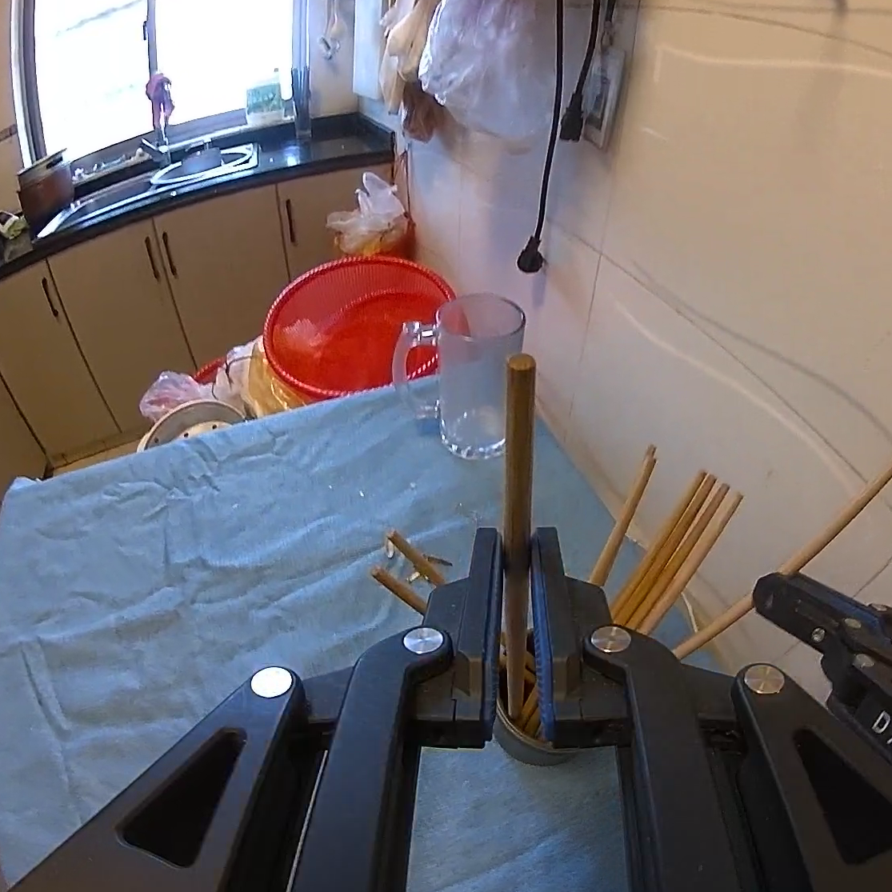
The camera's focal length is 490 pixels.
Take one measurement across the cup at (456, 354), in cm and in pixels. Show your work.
True size ≈ 15.2 cm
Edges: (441, 439), (468, 295)
Size in the image = sqrt((468 - 441)^2 + (439 - 295)^2) = 147 px
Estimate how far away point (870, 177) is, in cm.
24.4
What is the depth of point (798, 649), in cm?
40.9
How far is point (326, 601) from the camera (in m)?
0.369
